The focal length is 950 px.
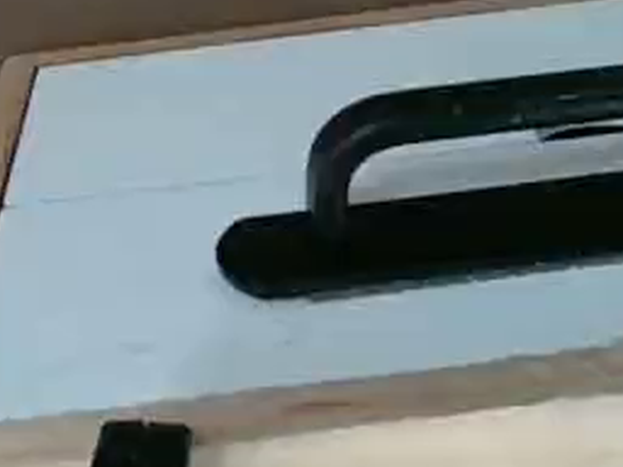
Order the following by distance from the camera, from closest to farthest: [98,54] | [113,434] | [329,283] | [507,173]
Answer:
1. [113,434]
2. [329,283]
3. [507,173]
4. [98,54]

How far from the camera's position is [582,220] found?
0.205 metres

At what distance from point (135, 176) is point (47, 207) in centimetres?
2.5

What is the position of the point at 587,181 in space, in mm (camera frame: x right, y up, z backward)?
(59, 12, -211)

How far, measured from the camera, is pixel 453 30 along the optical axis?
0.320 m

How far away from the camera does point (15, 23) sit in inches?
12.71

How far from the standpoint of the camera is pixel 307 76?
0.293 m

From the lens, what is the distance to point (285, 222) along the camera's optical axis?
0.677ft

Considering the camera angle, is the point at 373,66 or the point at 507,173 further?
the point at 373,66

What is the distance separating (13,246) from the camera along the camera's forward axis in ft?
0.710

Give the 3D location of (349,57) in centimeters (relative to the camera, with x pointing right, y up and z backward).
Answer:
(1.2, 5.7, -30.4)

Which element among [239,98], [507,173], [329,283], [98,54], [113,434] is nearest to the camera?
[113,434]

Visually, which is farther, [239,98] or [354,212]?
[239,98]

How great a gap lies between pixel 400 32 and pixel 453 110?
0.439 ft

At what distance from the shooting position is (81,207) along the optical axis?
23.1cm

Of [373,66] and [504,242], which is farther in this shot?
[373,66]

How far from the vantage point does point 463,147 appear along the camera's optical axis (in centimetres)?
23.7

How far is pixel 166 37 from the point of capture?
33.3 cm

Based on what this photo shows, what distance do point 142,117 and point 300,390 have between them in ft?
0.437

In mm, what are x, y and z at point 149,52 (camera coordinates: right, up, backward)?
(-57, 63, -324)

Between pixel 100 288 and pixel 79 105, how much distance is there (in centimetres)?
10.3

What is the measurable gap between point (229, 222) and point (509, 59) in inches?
4.79

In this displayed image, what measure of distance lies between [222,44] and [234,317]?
0.518 ft
